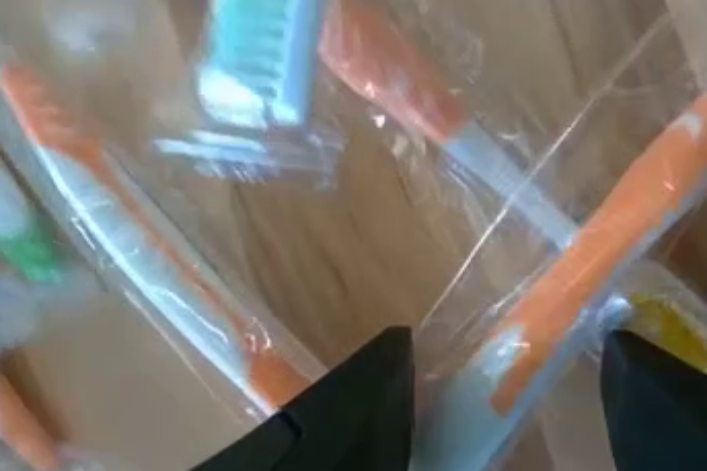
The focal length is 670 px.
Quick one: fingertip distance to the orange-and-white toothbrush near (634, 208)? Something like 1.3in.
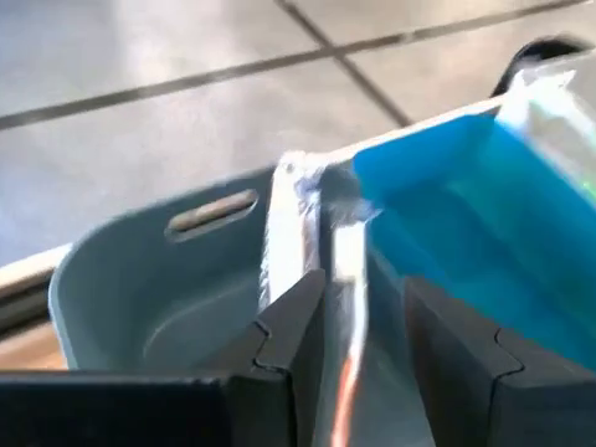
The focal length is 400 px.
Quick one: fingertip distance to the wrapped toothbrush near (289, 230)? Something like 3.5in.
